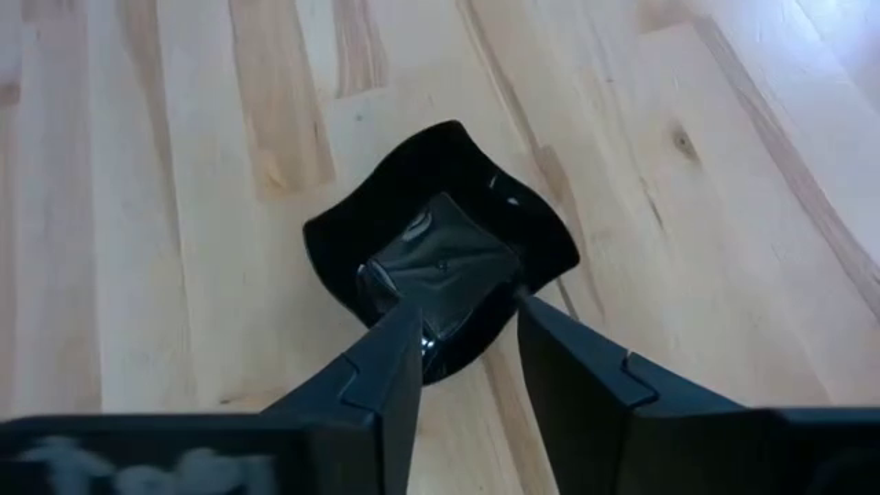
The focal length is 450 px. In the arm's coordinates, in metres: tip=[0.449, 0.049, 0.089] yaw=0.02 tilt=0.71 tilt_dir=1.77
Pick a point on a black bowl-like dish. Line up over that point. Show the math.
Black bowl-like dish: at (444, 238)
Going straight down, the gripper lands at: (494, 357)
Error right in the picture ≈ -0.018 m
Error up in the picture ≈ 0.045 m
Picture right, in the arm's axes = (cos(yaw), sin(yaw)) = (cos(0.02), sin(0.02)) = (1.000, 0.020)
Picture up, in the arm's axes = (-sin(yaw), cos(yaw)) = (-0.020, 1.000)
Move = error right · picture right + error up · picture up = -0.018 · (1.000, 0.020) + 0.045 · (-0.020, 1.000) = (-0.019, 0.045) m
Goal = tip + move = (0.449, 0.049) + (-0.019, 0.045) = (0.430, 0.094) m
Length of the move = √((-0.019)² + 0.045²) = 0.049 m
Already lined up (within 0.02 m)? 0.049 ≥ 0.02, so no
